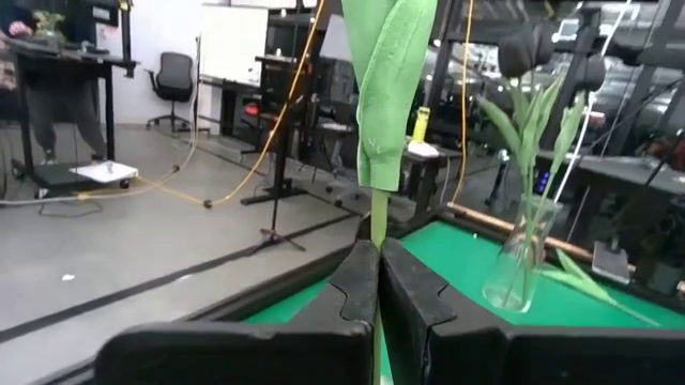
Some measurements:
[request] Can you tell me whether the spot at (x=270, y=197) or the spot at (x=67, y=334) is closer to the camera? Answer in JSON.
[reply] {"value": "spot at (x=67, y=334)"}
[request] Please compute the straight-line distance between the spot at (x=67, y=334) and the spot at (x=15, y=187). (Unit: m) Answer in JSON.
[reply] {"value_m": 1.673}
[request] Depth to the spot at (x=364, y=267), please. (Unit: m) Answer in JSON.
[reply] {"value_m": 0.083}
[request] How far away from the viewer does the spot at (x=15, y=187) sit in m? Answer in JSON.
[reply] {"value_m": 2.311}
[request] For this image, determine the depth of the spot at (x=545, y=227). (Unit: m) Answer in JSON.
[reply] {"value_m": 0.414}
[request] Is the distance from the camera to the spot at (x=605, y=353) smaller than the distance from the camera to the spot at (x=529, y=301)? Answer in JSON.
[reply] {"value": true}
[request] Report the point-to-point distance between the spot at (x=270, y=197) and the spot at (x=605, y=353). (Unit: m) Answer in JSON.
[reply] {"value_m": 2.971}
